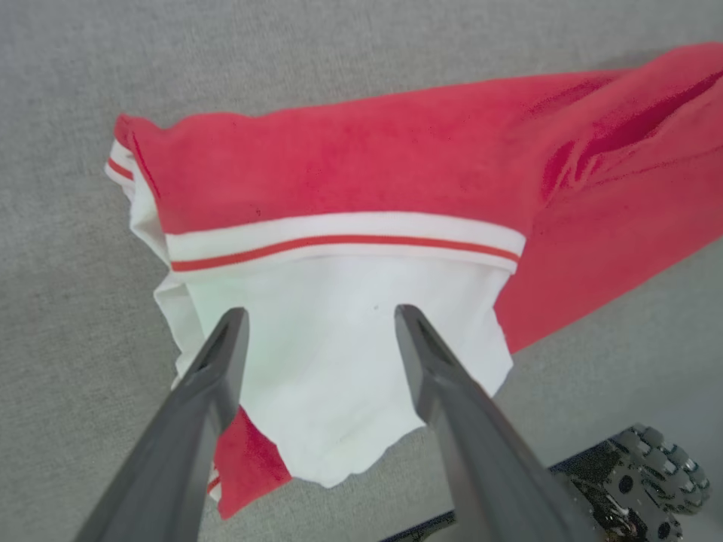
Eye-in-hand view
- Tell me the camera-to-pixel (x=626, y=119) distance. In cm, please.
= 20.6
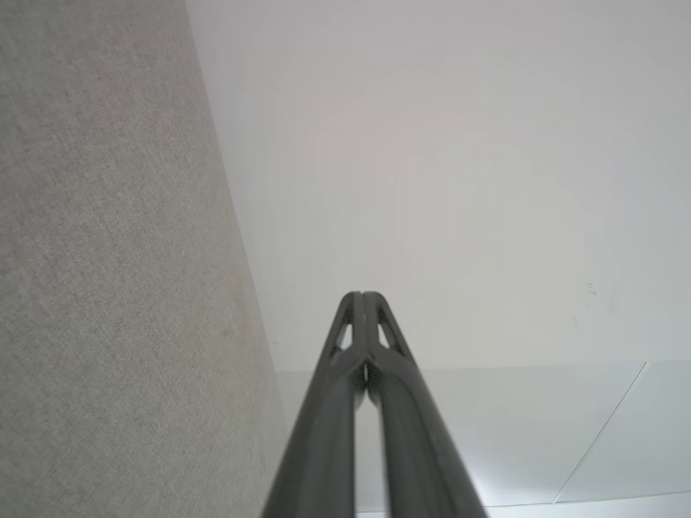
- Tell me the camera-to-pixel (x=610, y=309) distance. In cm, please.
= 67.7
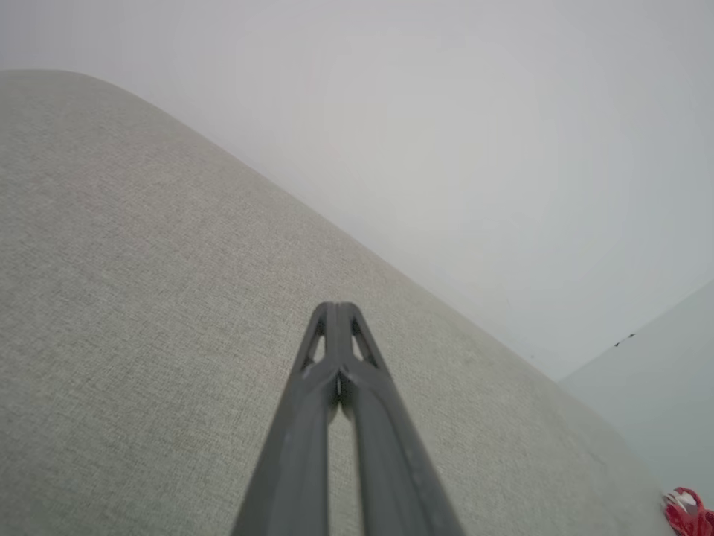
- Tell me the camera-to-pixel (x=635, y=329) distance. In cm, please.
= 77.2
